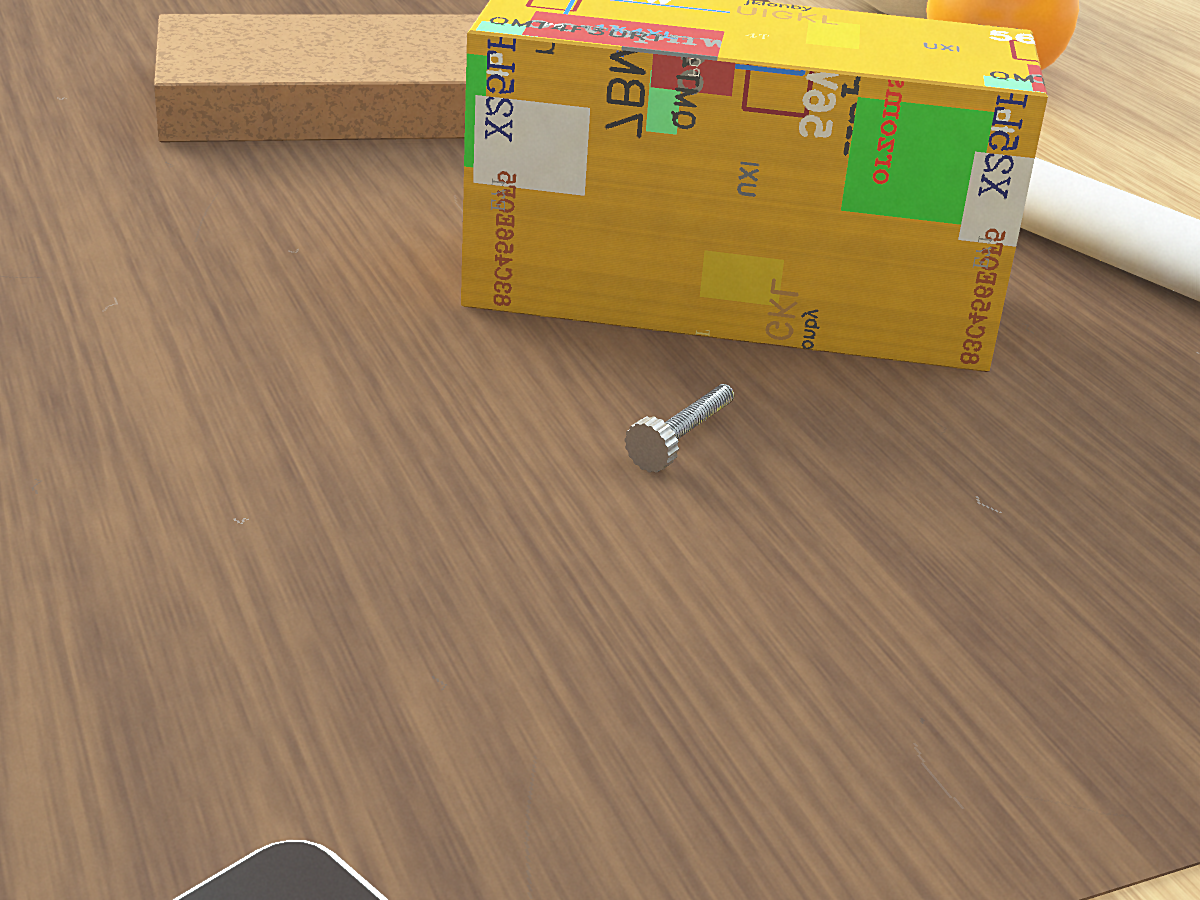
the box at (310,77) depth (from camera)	625 mm
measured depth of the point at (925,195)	483 mm
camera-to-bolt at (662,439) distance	442 mm
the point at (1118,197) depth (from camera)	569 mm
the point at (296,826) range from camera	331 mm
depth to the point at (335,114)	629 mm
